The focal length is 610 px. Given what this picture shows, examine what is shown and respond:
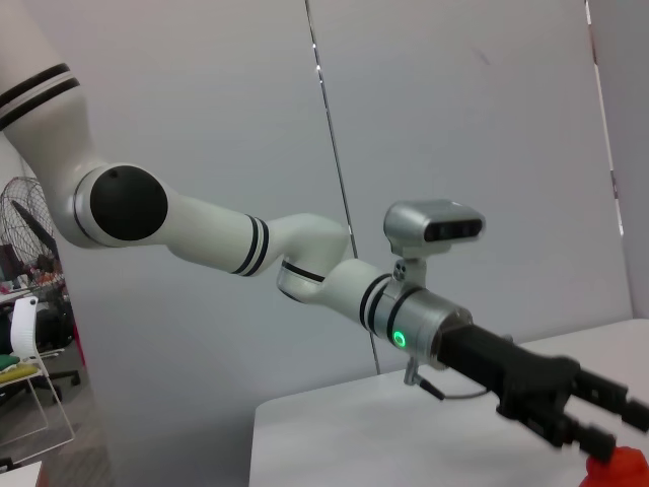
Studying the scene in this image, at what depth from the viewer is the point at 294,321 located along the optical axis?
90.8cm

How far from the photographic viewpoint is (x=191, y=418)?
0.902 metres

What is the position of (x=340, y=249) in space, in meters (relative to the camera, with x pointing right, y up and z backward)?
(0.009, -0.004, -0.624)

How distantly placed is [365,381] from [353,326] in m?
0.083

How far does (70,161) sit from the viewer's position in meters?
0.462

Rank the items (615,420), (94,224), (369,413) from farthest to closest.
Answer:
(369,413), (615,420), (94,224)

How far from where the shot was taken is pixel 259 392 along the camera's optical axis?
911 mm

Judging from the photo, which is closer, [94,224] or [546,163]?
[94,224]

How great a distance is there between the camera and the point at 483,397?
2.536 ft

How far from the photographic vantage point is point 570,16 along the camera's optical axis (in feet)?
2.952

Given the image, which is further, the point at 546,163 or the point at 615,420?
the point at 546,163

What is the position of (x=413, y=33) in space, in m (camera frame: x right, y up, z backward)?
(0.116, 0.300, -0.878)

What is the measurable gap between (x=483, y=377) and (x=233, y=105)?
54.3cm

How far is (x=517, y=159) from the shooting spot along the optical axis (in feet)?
3.007

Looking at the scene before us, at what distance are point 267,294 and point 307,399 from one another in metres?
0.162

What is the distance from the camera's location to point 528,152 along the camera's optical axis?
91.7 cm

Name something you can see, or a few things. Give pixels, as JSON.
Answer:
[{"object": "orange", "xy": [622, 471]}]

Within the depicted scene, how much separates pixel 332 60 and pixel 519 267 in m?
0.416
